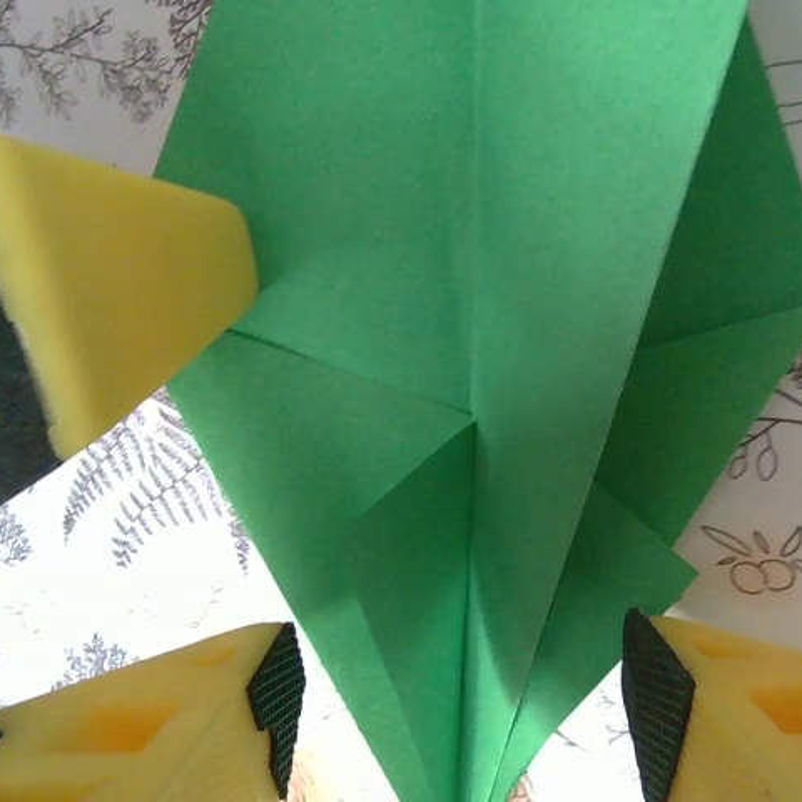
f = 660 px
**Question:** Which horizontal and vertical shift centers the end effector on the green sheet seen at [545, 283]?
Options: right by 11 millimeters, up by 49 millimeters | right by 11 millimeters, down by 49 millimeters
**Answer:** right by 11 millimeters, up by 49 millimeters

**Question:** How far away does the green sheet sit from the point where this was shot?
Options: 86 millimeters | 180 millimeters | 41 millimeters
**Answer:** 86 millimeters

